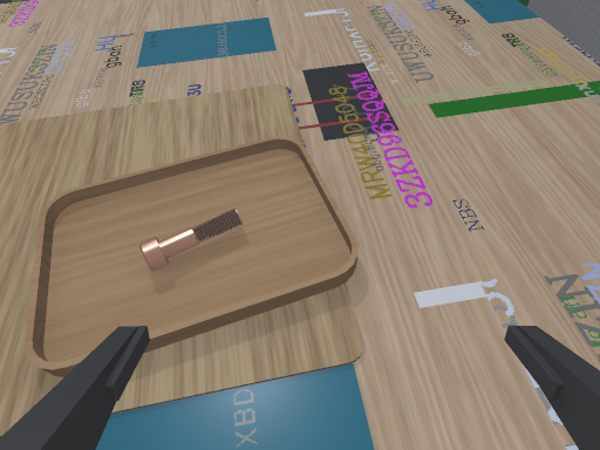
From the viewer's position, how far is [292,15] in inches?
17.49

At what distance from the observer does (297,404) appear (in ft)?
0.584

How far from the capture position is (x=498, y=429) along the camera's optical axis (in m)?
0.168

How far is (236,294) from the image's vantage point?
0.210 metres

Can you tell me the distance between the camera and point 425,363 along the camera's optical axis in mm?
187

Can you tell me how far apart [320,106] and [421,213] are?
0.141 m

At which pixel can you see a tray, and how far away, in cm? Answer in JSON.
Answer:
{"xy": [205, 277], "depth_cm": 21.8}

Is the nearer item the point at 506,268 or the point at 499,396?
the point at 499,396

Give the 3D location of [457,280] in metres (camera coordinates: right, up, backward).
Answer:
(0.091, -0.032, -0.215)

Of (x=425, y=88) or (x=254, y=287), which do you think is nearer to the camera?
(x=254, y=287)

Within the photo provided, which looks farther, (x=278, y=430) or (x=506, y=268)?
(x=506, y=268)

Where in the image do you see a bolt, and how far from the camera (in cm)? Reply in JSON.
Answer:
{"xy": [185, 239], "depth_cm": 21.9}

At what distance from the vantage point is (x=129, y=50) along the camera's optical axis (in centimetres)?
40.9

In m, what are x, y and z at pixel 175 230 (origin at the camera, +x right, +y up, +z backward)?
(-0.080, -0.003, -0.241)

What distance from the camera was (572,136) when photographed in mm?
287

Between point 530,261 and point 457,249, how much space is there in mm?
41

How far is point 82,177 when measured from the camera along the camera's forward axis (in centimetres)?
28.1

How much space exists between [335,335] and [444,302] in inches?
2.52

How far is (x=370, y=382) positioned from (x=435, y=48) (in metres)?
0.340
